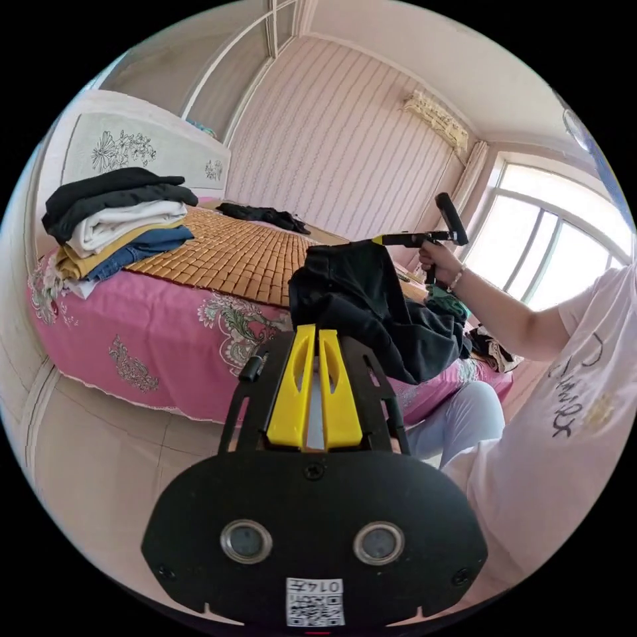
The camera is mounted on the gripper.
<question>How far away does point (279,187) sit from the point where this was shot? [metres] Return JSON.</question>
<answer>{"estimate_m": 2.16}</answer>
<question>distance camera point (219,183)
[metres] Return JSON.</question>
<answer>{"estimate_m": 1.73}</answer>
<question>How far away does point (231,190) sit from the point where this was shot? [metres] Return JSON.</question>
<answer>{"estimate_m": 2.06}</answer>
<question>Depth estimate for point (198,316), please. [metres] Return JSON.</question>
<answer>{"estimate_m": 0.34}</answer>
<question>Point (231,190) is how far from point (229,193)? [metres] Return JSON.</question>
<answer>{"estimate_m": 0.04}</answer>
